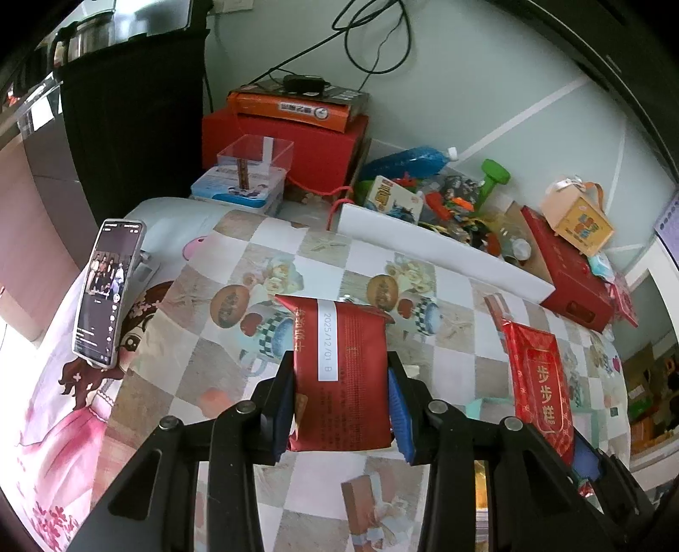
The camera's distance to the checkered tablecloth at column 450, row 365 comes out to 27 cm.
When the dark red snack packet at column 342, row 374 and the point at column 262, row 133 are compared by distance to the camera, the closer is the dark red snack packet at column 342, row 374.
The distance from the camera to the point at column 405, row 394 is 9 cm.
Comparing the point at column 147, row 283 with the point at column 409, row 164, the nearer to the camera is the point at column 147, row 283.
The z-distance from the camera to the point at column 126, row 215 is 32 cm.
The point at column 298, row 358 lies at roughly 11 cm from the camera.
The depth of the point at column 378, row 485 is 19 cm.
